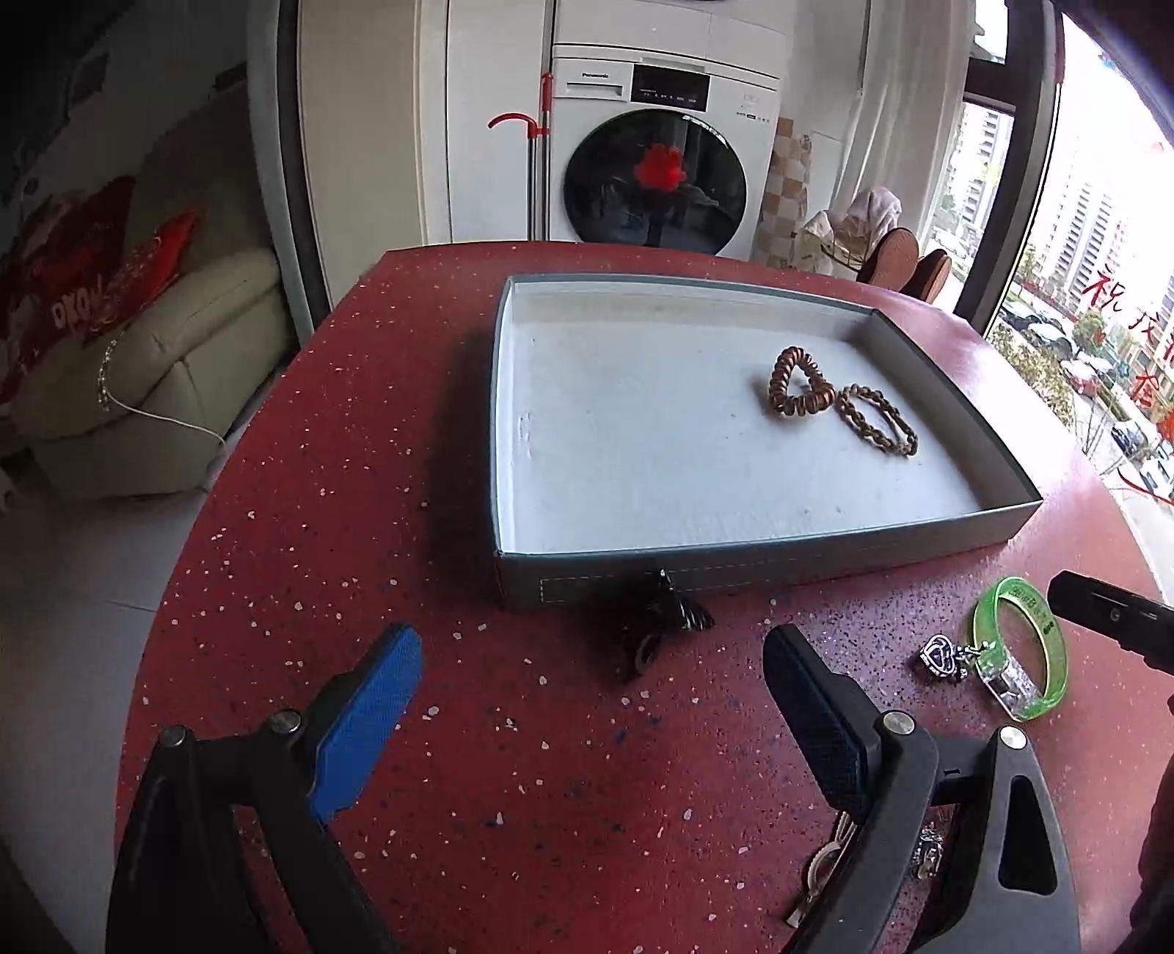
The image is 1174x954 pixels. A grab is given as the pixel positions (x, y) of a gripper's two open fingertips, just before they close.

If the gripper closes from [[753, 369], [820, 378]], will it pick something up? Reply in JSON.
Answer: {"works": true}

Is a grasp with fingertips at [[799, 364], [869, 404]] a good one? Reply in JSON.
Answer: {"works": false, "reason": "slips"}

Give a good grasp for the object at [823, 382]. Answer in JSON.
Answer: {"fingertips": [[751, 374], [845, 416]]}

